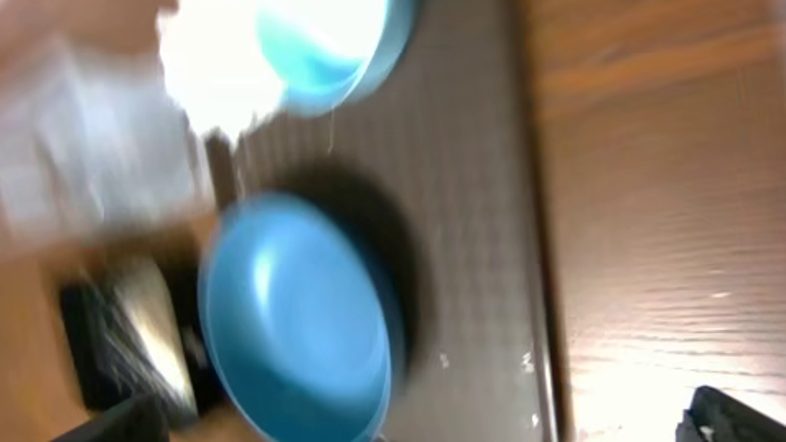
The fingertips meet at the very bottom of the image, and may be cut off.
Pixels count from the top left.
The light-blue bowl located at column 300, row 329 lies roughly 37.9 cm from the fingertips.
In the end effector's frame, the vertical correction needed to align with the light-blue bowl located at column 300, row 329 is 18.7 cm down.
